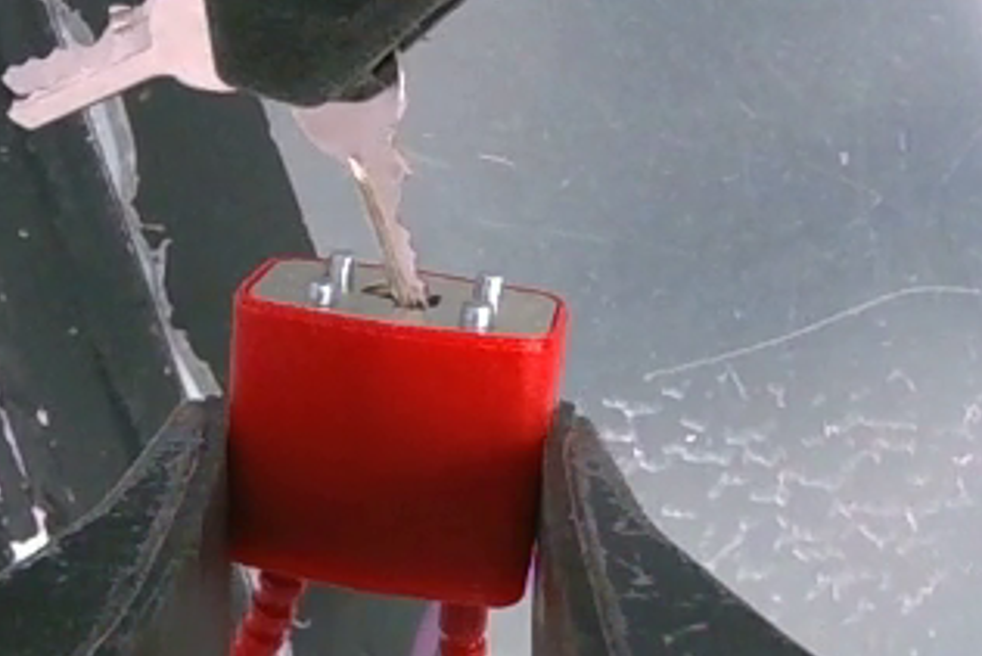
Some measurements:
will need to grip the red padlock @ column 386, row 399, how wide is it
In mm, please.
Somewhere near 32 millimetres.

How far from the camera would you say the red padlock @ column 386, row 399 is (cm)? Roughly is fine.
Looks like 13 centimetres.

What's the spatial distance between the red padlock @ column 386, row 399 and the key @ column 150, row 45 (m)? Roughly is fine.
It comes to 0.05 metres.

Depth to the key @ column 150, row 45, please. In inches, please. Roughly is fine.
I'd estimate 6 inches.

